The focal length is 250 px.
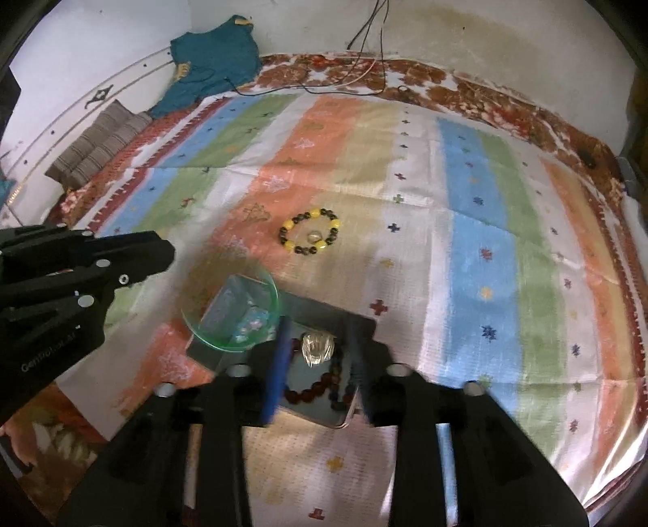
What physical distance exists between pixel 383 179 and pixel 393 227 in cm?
10.0

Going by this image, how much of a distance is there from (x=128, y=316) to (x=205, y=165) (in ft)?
1.027

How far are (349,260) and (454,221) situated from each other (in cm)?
17.1

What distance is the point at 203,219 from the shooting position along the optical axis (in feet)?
1.117

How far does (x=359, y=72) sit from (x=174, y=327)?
2.924 feet

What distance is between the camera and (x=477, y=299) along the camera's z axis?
0.265 metres

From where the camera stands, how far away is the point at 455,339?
0.238m

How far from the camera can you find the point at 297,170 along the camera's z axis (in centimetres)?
39.5

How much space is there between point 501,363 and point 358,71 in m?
0.907

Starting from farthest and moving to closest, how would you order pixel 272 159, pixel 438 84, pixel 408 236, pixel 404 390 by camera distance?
pixel 438 84 → pixel 272 159 → pixel 408 236 → pixel 404 390

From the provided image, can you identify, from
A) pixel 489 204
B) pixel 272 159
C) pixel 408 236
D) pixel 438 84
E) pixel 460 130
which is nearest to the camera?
pixel 408 236

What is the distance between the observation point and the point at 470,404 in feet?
0.181

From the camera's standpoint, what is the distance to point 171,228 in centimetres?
33.1

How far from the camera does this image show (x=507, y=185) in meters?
0.383

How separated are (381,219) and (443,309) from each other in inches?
5.78

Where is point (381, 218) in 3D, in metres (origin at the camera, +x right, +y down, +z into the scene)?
(0.080, -0.065, 0.334)

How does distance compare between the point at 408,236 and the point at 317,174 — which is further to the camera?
the point at 317,174

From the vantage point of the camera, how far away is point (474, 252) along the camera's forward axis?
11.76 inches

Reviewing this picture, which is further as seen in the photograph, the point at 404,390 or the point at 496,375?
the point at 496,375

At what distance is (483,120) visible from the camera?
0.544 meters

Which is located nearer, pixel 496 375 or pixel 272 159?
pixel 496 375

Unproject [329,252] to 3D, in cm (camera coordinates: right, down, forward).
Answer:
(0.8, -1.5, 31.0)

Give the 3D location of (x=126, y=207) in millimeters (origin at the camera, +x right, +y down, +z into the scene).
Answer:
(-394, -116, 376)
